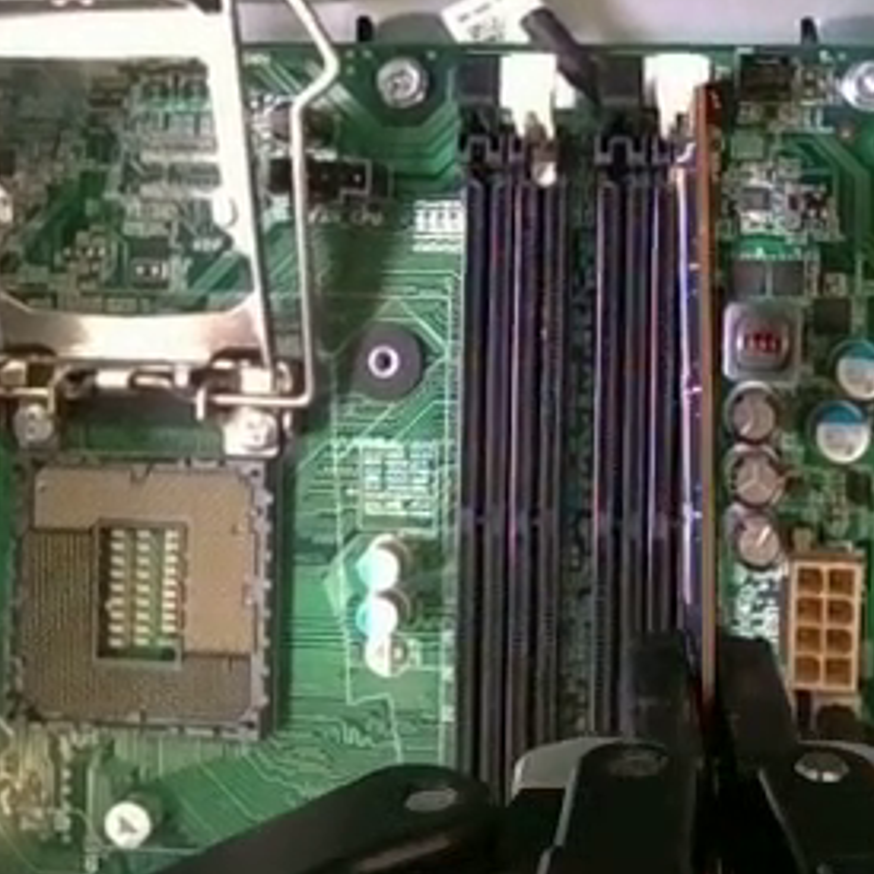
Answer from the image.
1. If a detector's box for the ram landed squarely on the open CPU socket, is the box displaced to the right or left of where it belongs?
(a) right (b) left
(b) left
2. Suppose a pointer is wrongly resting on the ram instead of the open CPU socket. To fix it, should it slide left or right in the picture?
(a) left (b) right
(a) left
